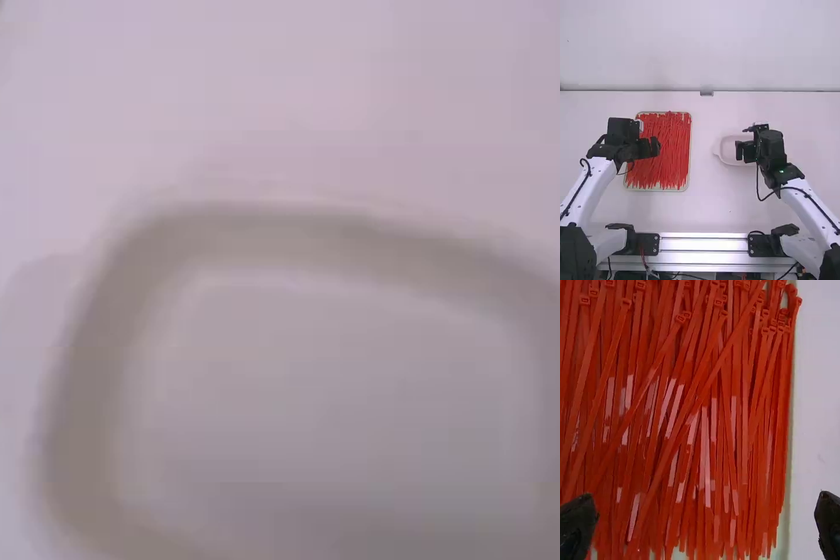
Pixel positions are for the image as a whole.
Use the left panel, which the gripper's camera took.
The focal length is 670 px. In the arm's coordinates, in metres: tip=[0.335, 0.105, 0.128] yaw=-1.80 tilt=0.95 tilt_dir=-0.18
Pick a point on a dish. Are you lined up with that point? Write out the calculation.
Dish: pixel (322, 403)
Where the gripper would land if lowered straight down: (326, 502)
Offset right in the image ~ -0.001 m
Offset up in the image ~ 0.035 m
Image right, in the arm's axes = (cos(yaw), sin(yaw)) = (cos(-1.80), sin(-1.80)) = (-0.227, -0.974)
Image up, in the arm's axes = (-sin(yaw), cos(yaw)) = (0.974, -0.227)
Move = offset right * image right + offset up * image up = -0.001 * (-0.227, -0.974) + 0.035 * (0.974, -0.227) = (0.034, -0.007) m
Target = tip + move = (0.335, 0.105) + (0.034, -0.007) = (0.369, 0.098) m
Distance to move = sqrt(0.034**2 + (-0.007)**2) = 0.035 m
Lined up (within 0.02 m)? 0.035 >= 0.02, so no
